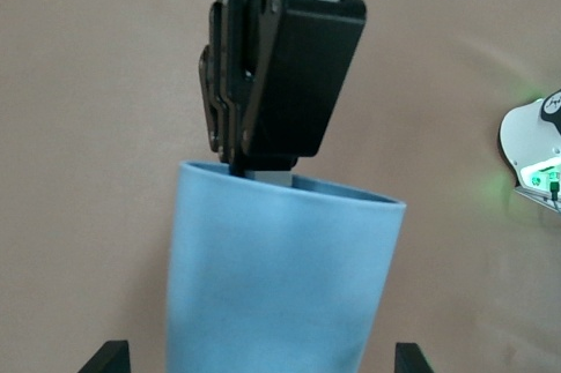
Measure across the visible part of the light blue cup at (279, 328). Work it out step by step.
Actual span ≈ 7.2 cm
Endpoints: (167, 313), (365, 341)
Span in pixels = sqrt((365 - 167)^2 + (341 - 313)^2) = 200 px
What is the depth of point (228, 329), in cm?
14.6
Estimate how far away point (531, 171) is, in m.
0.77
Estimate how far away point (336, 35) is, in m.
0.15
